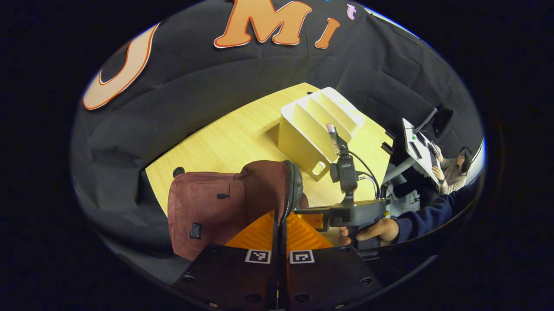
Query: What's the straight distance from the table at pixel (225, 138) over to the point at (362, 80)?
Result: Around 116.3 cm, point to point.
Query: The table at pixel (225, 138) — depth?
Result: It's about 52.4 cm away.
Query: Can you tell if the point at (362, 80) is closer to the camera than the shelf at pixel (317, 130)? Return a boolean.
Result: false
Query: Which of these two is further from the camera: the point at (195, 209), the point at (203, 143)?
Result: Farther: the point at (203, 143)
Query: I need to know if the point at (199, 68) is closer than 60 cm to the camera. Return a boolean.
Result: true
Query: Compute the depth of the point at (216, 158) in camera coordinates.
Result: Depth: 47.1 cm.
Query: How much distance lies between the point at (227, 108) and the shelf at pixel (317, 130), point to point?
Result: Roughly 39.6 cm in a straight line.
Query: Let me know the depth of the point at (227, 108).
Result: I'd say 54.4 cm.
